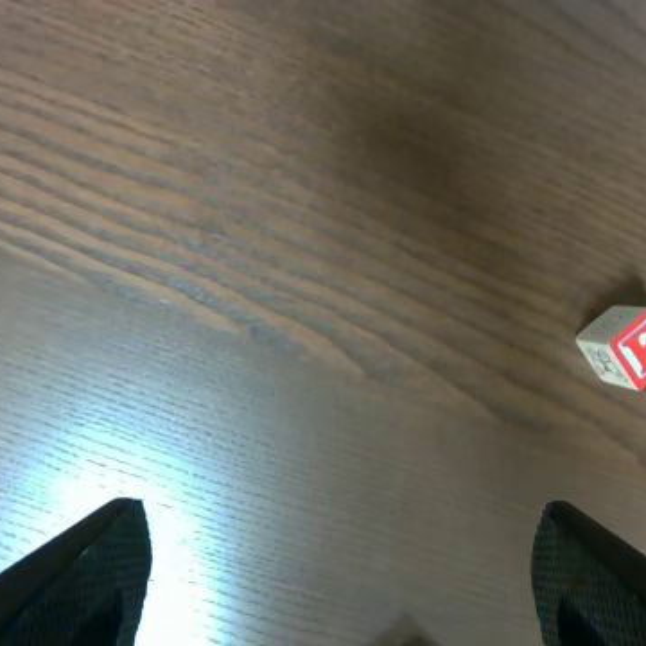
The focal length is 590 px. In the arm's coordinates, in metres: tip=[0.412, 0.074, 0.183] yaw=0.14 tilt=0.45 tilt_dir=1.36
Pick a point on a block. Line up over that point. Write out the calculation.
Block: pixel (628, 347)
Going straight down, the gripper lands at: (270, 378)
Offset right in the picture ≈ 0.169 m
Offset up in the picture ≈ 0.017 m
Picture right, in the arm's axes = (cos(yaw), sin(yaw)) = (cos(0.14), sin(0.14)) = (0.990, 0.140)
Picture up, in the arm's axes = (-sin(yaw), cos(yaw)) = (-0.140, 0.990)
Move = offset right × picture right + offset up × picture up = 0.169 × (0.990, 0.140) + 0.017 × (-0.140, 0.990) = (0.165, 0.040) m
Goal = tip + move = (0.412, 0.074) + (0.165, 0.040) = (0.577, 0.114) m
Distance to move = √(0.165² + 0.040²) = 0.170 m
Already lined up (within 0.02 m)? 0.170 ≥ 0.02, so no
